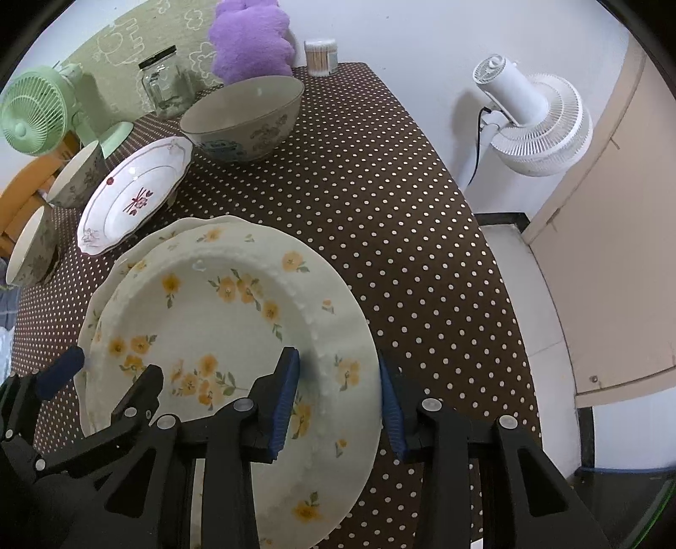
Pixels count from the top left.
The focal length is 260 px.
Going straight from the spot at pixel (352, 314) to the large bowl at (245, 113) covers 10.2 inches.
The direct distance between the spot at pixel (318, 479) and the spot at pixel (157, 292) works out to 5.7 inches.
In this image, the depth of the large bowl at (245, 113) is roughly 9.0 inches.
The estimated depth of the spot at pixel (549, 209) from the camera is 31.6 inches.
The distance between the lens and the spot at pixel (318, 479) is 3.3 inches.
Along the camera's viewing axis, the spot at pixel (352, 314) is 4.6 inches out.
